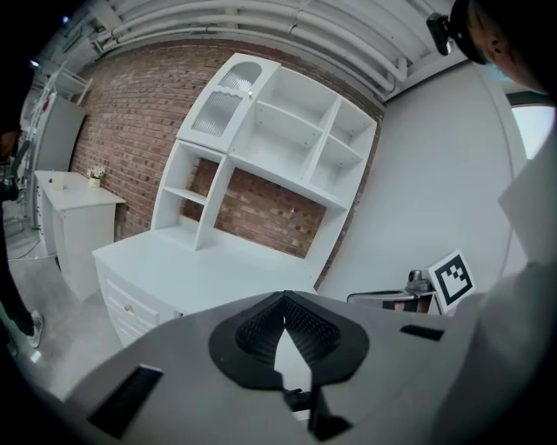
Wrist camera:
In this image, which is closer: the spot at pixel (315, 241) or the spot at pixel (241, 145)? Answer: The spot at pixel (241, 145)
How far from the spot at pixel (351, 227) is the spot at pixel (241, 145) in mm? Answer: 1044 mm
the spot at pixel (351, 227) vs the spot at pixel (313, 162), which is further away Answer: The spot at pixel (351, 227)
How far away from the viewer does the spot at pixel (228, 255) sit in mm? Answer: 722 mm
Estimate the distance between the camera and the spot at pixel (171, 177). Report lengths in mm. Answer: 565 mm
If I'm looking through this camera, how far away is the spot at pixel (336, 136) in mm? Answer: 848 mm
